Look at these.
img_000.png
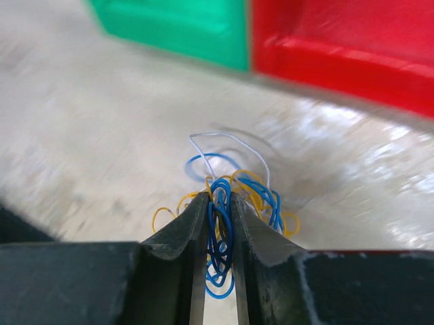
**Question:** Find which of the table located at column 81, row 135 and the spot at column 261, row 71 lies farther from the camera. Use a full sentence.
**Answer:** Between the table located at column 81, row 135 and the spot at column 261, row 71, the one lying at greater depth is the table located at column 81, row 135.

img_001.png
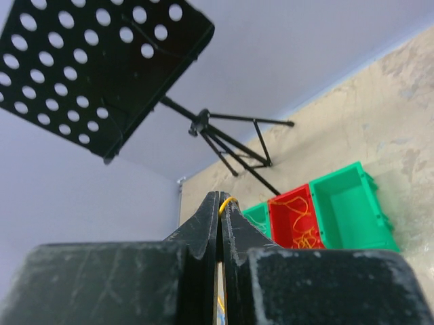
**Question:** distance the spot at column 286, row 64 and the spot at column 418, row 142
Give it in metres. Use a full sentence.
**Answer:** The direct distance between the spot at column 286, row 64 and the spot at column 418, row 142 works out to 0.393 m.

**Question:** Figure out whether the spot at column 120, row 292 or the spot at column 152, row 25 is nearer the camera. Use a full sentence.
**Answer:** Between the spot at column 120, row 292 and the spot at column 152, row 25, the nearer to the camera turns out to be the spot at column 120, row 292.

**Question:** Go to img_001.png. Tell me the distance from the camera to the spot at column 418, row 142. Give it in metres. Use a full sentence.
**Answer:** Seen from the camera, the spot at column 418, row 142 lies at a depth of 0.551 m.

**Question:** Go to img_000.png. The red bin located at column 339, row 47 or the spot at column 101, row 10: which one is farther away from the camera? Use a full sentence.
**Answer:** Of the red bin located at column 339, row 47 and the spot at column 101, row 10, the one sitting further away is the spot at column 101, row 10.

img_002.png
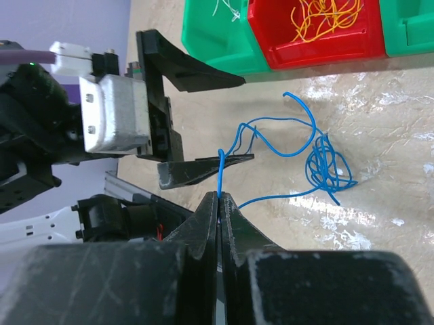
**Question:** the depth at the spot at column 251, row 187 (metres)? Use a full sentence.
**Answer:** The spot at column 251, row 187 lies at roughly 0.367 m from the camera.

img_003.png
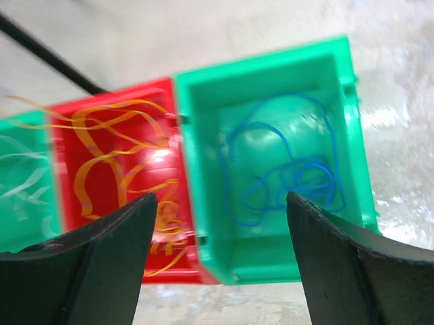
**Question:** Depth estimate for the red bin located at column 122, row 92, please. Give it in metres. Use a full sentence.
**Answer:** From the viewpoint of this photo, the red bin located at column 122, row 92 is 0.208 m away.

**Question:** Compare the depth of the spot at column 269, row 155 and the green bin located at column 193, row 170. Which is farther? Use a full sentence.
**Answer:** Of the spot at column 269, row 155 and the green bin located at column 193, row 170, the one farther from the camera is the spot at column 269, row 155.

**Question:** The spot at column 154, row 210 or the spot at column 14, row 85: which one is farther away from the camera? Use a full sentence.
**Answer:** Of the spot at column 154, row 210 and the spot at column 14, row 85, the one sitting further away is the spot at column 14, row 85.

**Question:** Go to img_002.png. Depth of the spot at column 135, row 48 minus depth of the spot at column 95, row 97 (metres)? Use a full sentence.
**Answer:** Relative to the camera, the spot at column 135, row 48 is deeper than the spot at column 95, row 97 by 0.488 m.

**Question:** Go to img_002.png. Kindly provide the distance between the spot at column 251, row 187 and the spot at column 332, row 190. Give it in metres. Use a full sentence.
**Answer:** The spot at column 332, row 190 lies at a distance from the spot at column 251, row 187 of about 0.115 m.

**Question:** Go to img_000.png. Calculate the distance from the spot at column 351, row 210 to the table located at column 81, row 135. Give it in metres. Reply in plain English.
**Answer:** Straight-line distance, the spot at column 351, row 210 to the table located at column 81, row 135: 0.247 m.

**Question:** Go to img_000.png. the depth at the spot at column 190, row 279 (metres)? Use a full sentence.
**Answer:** The depth at the spot at column 190, row 279 is 0.061 m.

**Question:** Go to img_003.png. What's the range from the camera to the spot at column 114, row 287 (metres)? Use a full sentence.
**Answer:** The depth at the spot at column 114, row 287 is 0.094 m.

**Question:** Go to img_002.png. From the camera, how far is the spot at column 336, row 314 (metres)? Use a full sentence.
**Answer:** The estimated depth of the spot at column 336, row 314 from the camera is 0.028 m.

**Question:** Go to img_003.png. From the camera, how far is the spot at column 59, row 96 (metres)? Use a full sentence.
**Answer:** The depth at the spot at column 59, row 96 is 0.317 m.

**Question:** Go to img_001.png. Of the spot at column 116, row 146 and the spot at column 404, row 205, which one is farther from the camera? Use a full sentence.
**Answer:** Comparing how far the spot at column 404, row 205 and the spot at column 116, row 146 are from the camera, the farther is the spot at column 116, row 146.

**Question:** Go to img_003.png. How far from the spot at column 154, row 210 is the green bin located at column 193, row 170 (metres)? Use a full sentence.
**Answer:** distance from the green bin located at column 193, row 170 to the spot at column 154, row 210 is roughly 0.055 m

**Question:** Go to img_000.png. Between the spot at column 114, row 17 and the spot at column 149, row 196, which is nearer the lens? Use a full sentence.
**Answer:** Of the spot at column 149, row 196 and the spot at column 114, row 17, the one in front from the camera's view is the spot at column 114, row 17.

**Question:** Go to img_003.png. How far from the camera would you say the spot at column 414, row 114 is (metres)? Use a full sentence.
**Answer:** The depth at the spot at column 414, row 114 is 0.226 m.

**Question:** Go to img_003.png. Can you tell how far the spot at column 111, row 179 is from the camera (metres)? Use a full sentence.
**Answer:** The depth of the spot at column 111, row 179 is 0.265 m.

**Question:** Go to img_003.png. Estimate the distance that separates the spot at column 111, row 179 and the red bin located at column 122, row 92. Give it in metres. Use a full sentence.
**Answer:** The red bin located at column 122, row 92 lies at a distance from the spot at column 111, row 179 of about 0.097 m.

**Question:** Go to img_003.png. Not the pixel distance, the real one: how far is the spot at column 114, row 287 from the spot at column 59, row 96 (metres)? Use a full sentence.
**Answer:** The real-world distance between the spot at column 114, row 287 and the spot at column 59, row 96 is approximately 0.302 m.

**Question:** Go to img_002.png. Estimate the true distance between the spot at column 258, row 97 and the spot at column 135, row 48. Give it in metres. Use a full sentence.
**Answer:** Between the spot at column 258, row 97 and the spot at column 135, row 48, the distance is 0.437 m.

